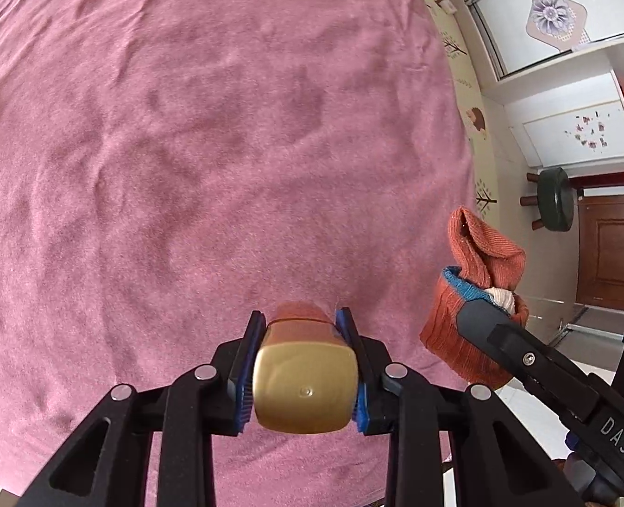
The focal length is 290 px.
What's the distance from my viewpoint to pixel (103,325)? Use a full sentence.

Pixel (103,325) has a depth from the camera of 16.7 centimetres.

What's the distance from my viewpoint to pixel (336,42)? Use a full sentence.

Pixel (336,42) has a depth from the camera of 22.6 centimetres.

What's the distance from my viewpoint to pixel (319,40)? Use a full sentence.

Pixel (319,40) has a depth from the camera of 21.9 centimetres.

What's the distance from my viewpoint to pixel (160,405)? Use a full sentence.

Pixel (160,405) has a depth from the camera of 6.5 centimetres.

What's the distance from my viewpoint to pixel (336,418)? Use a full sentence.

Pixel (336,418) has a depth from the camera of 7.4 centimetres.

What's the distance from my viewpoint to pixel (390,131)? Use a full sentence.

Pixel (390,131) has a depth from the camera of 25.0 centimetres.

